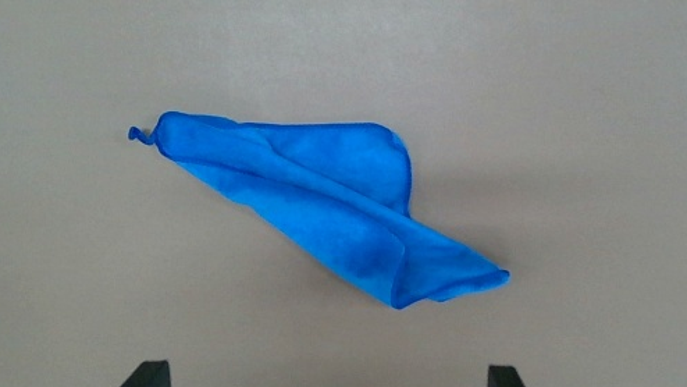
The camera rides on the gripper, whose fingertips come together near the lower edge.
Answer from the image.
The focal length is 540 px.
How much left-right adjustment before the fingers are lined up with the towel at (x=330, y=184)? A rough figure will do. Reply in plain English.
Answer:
To line the gripper up with the towel at (x=330, y=184), it needs to move 1 inch left.
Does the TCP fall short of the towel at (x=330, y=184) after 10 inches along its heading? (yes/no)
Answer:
yes
